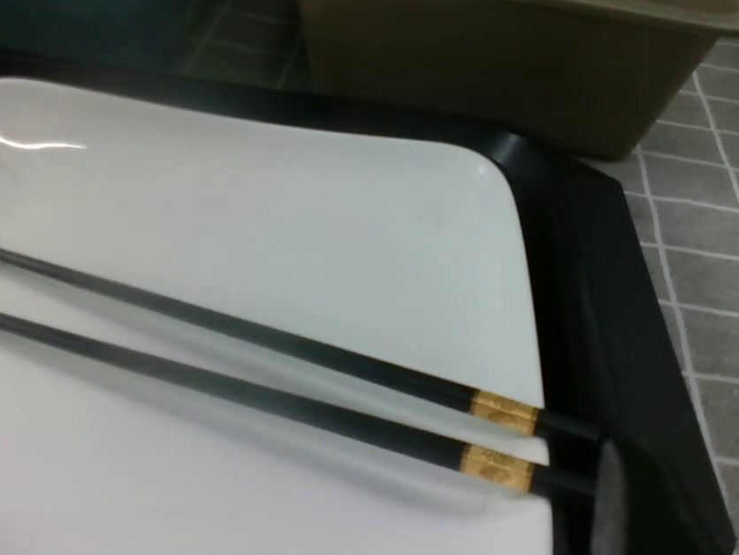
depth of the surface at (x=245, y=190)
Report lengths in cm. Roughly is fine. about 34 cm
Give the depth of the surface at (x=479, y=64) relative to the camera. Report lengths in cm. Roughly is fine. about 37 cm
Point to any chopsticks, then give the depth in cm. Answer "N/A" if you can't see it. (x=242, y=329), 28 cm
